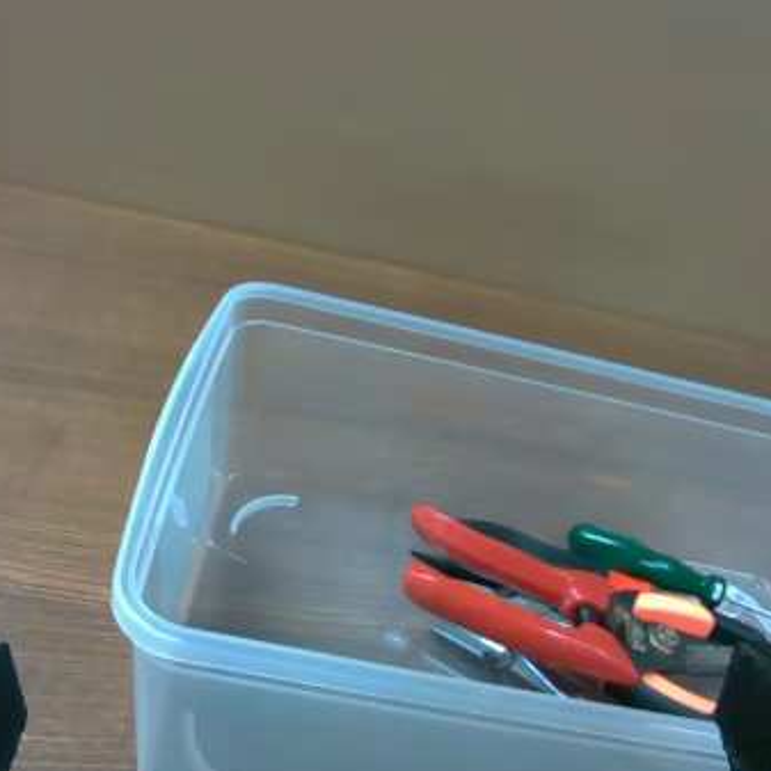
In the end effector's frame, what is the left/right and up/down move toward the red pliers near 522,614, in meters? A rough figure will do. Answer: It's 0.06 m to the right and 0.13 m down in the gripper's frame.
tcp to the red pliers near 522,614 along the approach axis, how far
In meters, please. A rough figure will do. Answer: Approx. 0.16 m.
